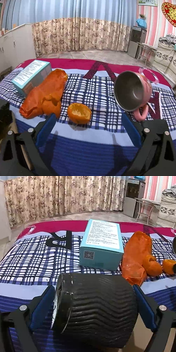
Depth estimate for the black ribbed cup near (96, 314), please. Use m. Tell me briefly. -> Estimated at 0.08 m.
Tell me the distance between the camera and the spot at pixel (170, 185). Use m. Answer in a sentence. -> The spot at pixel (170, 185) sits about 1.35 m away.
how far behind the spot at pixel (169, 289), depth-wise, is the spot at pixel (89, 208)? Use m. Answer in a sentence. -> My estimate is 2.15 m.
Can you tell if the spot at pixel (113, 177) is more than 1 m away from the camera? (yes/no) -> Yes
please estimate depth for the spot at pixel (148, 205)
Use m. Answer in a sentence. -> The spot at pixel (148, 205) sits about 1.99 m away.
